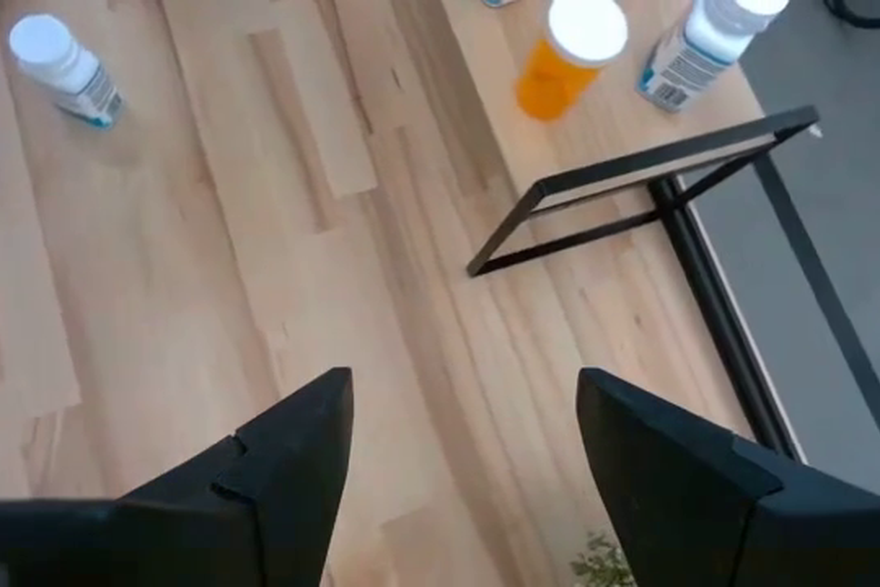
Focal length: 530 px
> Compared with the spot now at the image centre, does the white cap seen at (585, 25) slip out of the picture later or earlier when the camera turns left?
Earlier.
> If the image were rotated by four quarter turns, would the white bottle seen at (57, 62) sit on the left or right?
Left.
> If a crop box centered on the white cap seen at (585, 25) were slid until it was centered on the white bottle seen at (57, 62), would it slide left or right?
Left.
